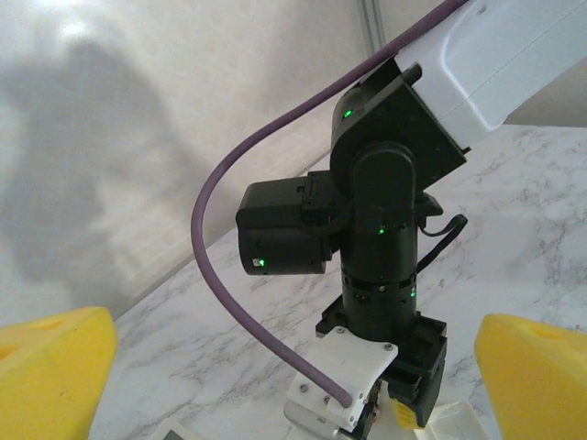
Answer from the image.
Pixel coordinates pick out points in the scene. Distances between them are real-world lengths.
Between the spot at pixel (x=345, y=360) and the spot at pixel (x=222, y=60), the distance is 21.5 inches.
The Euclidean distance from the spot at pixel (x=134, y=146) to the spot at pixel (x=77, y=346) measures 21.0 inches.
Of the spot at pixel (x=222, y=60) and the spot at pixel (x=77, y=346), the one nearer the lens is the spot at pixel (x=77, y=346).
